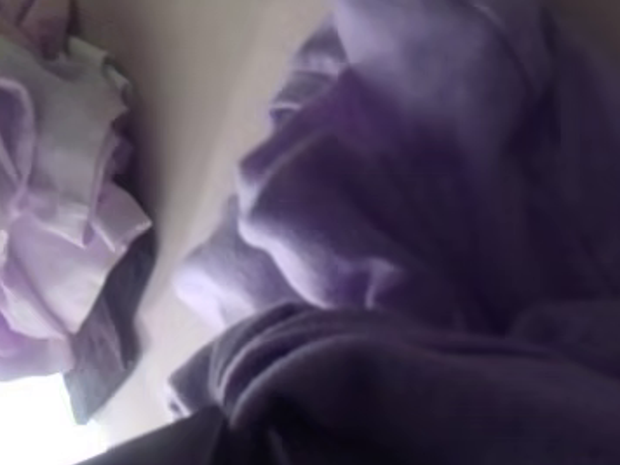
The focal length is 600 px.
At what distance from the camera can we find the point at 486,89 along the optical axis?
130 millimetres

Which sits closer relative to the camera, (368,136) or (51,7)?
(368,136)

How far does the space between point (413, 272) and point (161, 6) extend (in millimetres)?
251

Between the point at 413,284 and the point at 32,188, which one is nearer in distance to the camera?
the point at 413,284

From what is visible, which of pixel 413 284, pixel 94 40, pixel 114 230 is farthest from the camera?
pixel 94 40

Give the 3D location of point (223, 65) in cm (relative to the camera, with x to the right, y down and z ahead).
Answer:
(-3.9, -7.9, 27.5)

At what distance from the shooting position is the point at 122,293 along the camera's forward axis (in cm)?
36.7

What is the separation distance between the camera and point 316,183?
138 mm

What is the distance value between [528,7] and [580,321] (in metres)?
0.072

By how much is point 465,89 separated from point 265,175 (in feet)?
0.166

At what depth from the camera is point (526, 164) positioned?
0.142 metres

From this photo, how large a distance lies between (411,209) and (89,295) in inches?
10.32

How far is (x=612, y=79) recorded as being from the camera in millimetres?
137

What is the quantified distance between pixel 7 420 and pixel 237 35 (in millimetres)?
499

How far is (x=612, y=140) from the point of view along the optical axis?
0.136 meters

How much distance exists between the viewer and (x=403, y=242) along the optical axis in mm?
137

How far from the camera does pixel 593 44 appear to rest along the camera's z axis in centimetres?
14.1

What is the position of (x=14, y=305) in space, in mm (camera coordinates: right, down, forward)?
(-186, 45, 345)

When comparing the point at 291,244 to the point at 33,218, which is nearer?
the point at 291,244

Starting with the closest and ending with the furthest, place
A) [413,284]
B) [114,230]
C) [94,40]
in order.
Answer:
[413,284] < [114,230] < [94,40]

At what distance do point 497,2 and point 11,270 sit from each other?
1.034 feet

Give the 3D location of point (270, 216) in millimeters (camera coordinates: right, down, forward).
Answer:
(-9, -4, 139)

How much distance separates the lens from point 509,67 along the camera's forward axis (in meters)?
0.129
